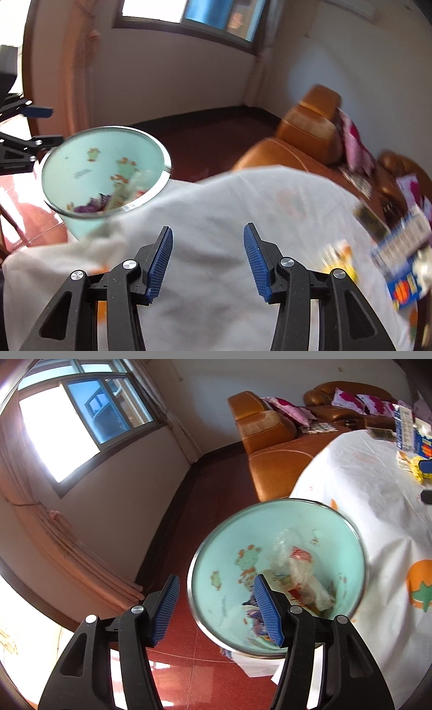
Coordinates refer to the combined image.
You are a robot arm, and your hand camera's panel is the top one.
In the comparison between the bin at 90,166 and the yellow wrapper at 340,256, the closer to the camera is the yellow wrapper.
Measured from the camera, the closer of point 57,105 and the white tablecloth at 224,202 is the white tablecloth at 224,202.
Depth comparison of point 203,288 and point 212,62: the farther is point 212,62.
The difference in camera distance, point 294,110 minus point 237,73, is -86.4 cm.
